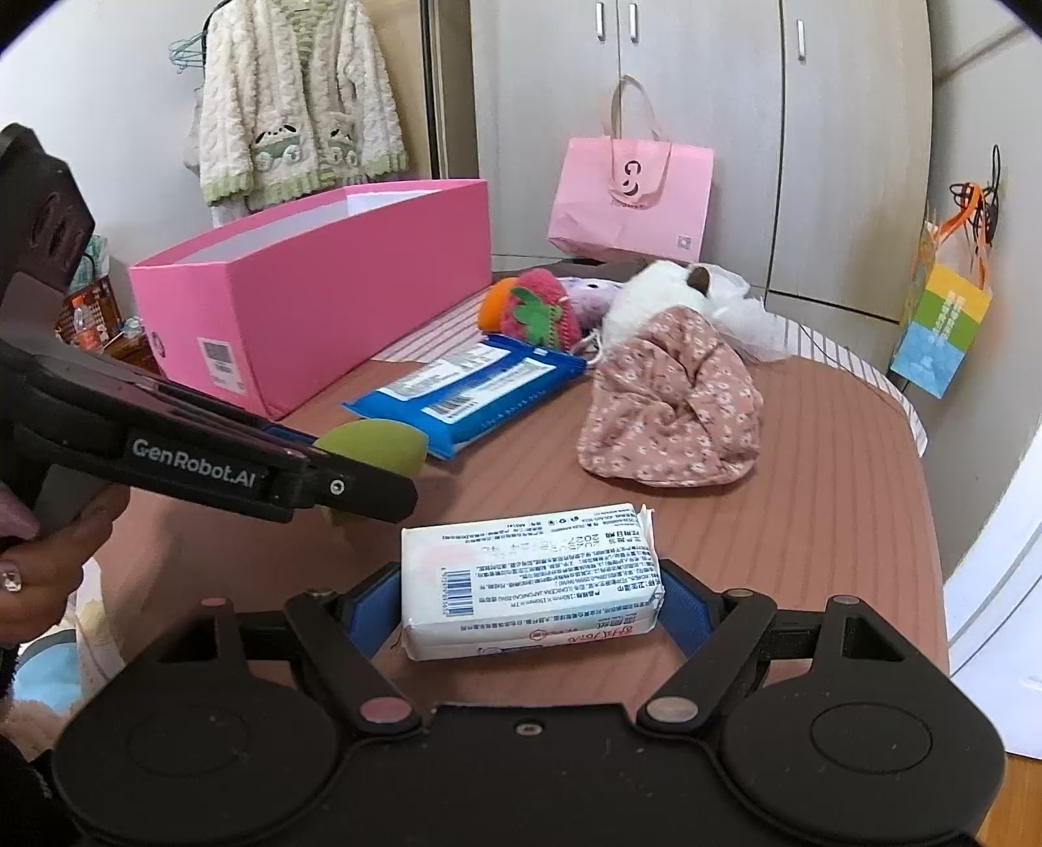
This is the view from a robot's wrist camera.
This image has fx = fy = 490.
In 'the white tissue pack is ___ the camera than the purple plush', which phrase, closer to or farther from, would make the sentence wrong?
Farther from
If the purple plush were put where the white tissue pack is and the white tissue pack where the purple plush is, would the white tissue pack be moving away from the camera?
Yes
